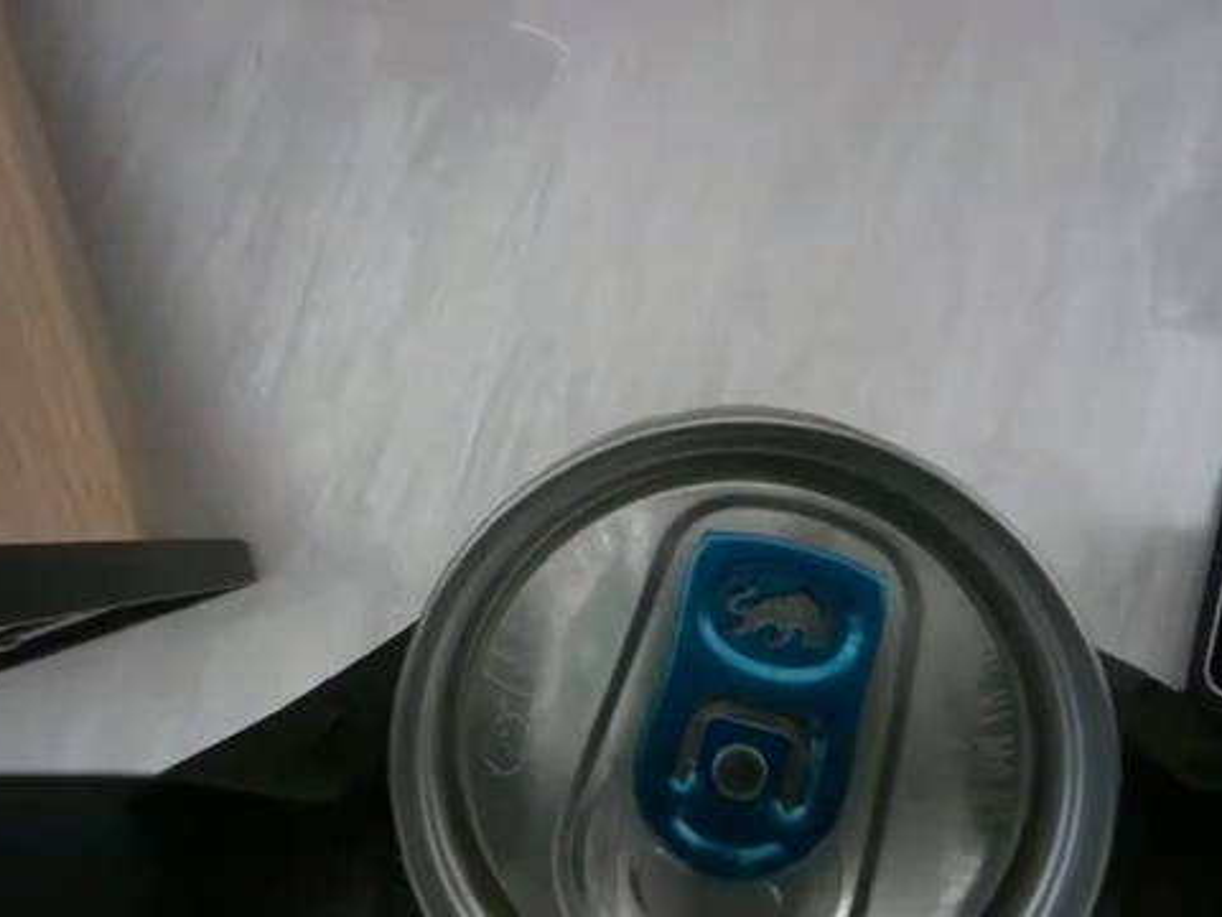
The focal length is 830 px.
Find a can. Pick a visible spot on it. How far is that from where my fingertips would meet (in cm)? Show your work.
Where the fingertips would meet: pixel (694, 610), depth ≈ 11.0 cm
Can: pixel (754, 711), depth ≈ 6.9 cm
Ahead = object depth - fingertip depth = 6.9 - 11.0 = -4.1 cm
Right of the fingertips ≈ 0.1 cm
Down from the fingertips ≈ 0.2 cm
Total distance = √(ahead² + right² + down²) = √((-4.1)² + 0.1² + 0.2²) = 4.1 cm
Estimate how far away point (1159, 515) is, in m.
0.219
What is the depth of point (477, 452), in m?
0.204
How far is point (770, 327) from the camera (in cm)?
21.3
